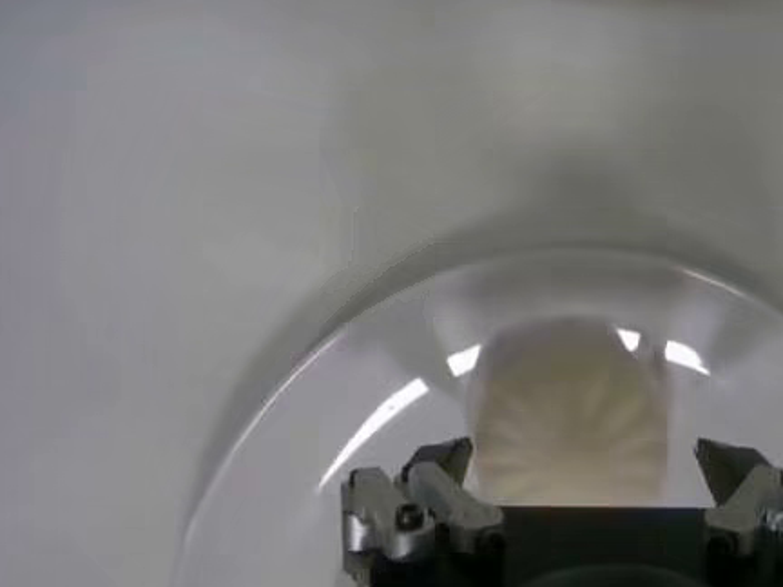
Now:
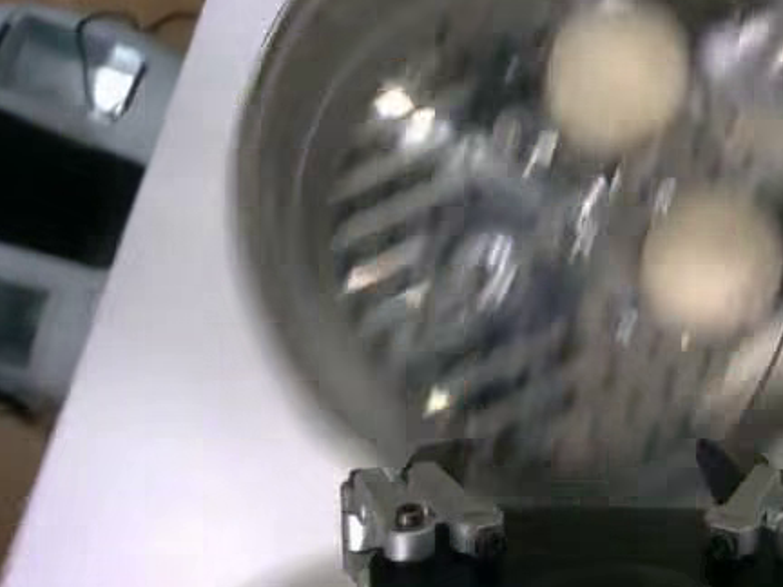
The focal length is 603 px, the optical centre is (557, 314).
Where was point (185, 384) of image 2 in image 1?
[95, 16]
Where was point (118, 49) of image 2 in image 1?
out of view
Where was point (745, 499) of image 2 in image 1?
on the gripper
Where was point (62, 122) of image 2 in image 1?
out of view
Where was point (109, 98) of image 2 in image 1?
out of view
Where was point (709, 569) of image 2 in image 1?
on the gripper
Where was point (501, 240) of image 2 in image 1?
out of view
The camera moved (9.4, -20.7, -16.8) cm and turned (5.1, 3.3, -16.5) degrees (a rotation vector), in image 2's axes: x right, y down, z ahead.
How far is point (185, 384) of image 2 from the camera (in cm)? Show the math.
In image 1: (95, 16)
Lens distortion: small
Corrected for the turn = (95, 16) rotated by (-5.1, -3.3, 16.5) degrees = (160, -52)
Parallax in y = -52 - 384 = -436 px
Pixels from centre = -52 - 314 = -366 px
Depth = (focal length * move down - pixels from centre * move ahead) / parallax = (603 * (-20.7) - (-366) * (-16.8)) / (-436) = (-12482.1 - 6148.8) / (-436) = -18630.9 / (-436) = 42.7 cm
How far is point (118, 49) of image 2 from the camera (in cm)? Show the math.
In image 1: out of view, so can't triangulate
Depth by eye ~ 89.4 cm
